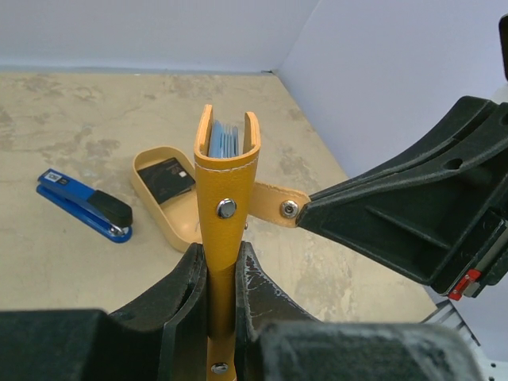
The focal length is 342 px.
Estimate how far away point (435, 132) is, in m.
0.192
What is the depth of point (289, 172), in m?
0.753
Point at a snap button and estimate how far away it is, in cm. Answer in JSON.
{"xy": [226, 208], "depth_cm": 10.4}
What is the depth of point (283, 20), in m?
0.854
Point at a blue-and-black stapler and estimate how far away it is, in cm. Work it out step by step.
Pixel: (84, 205)
Edge pixels: (43, 172), (131, 231)
Span in pixels = sqrt((131 - 43)^2 + (231 - 172)^2) = 106 px
Actual span ≈ 14.8 cm
Distance = focal length * actual span / span in pixels = 342 * 14.8 / 106 = 47.8 cm
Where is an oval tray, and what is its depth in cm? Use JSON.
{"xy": [174, 230], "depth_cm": 51.1}
